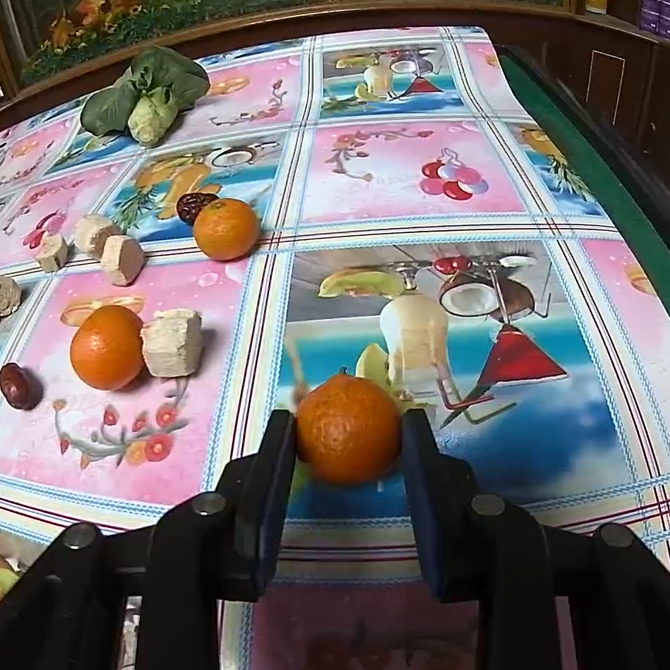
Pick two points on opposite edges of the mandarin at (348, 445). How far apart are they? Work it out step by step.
True span ≈ 3.0 cm
Edges: (348, 374), (348, 485)
Span in pixels = 485 - 374 = 111 px
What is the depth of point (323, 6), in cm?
91.9
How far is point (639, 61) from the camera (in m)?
0.810
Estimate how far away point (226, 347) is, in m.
0.170
